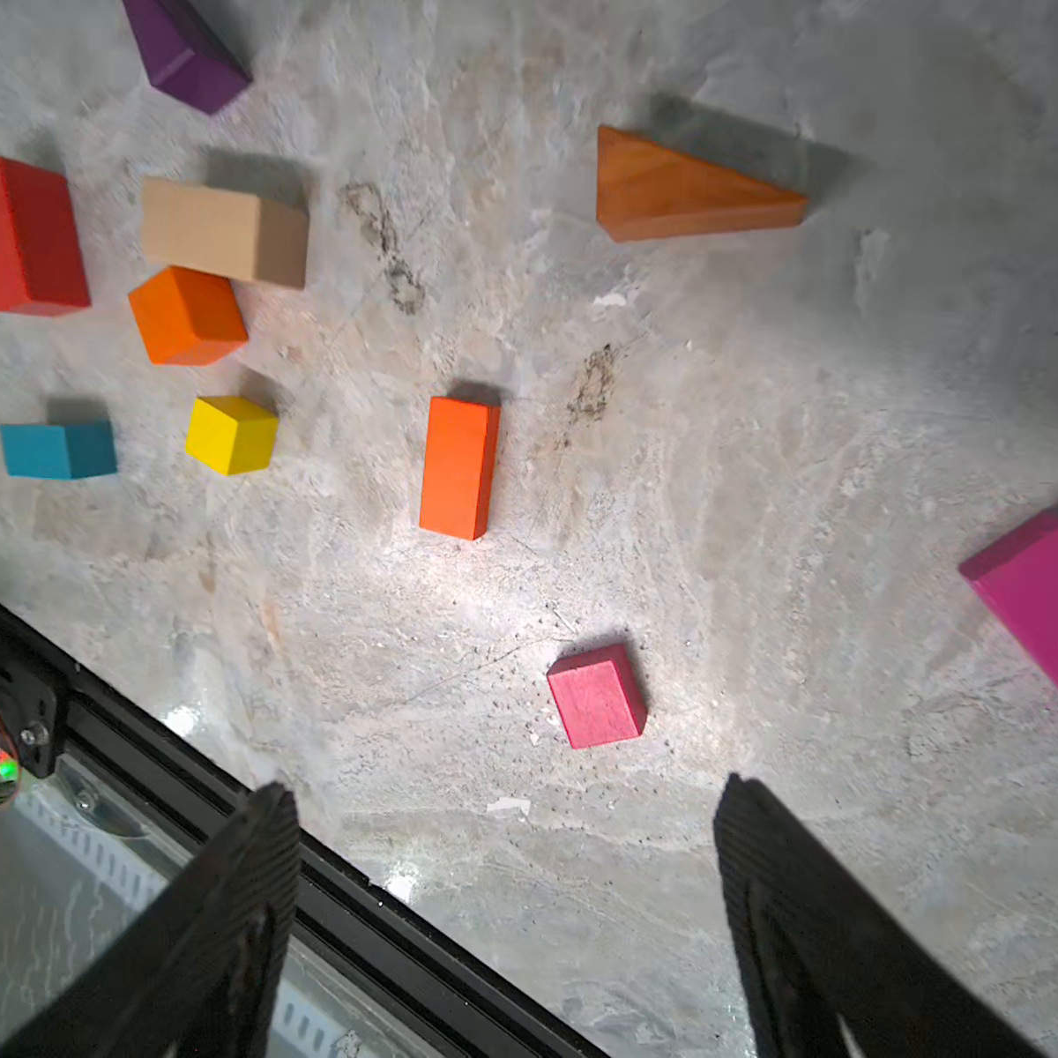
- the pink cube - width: 0.03m
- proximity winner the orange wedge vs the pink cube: The orange wedge
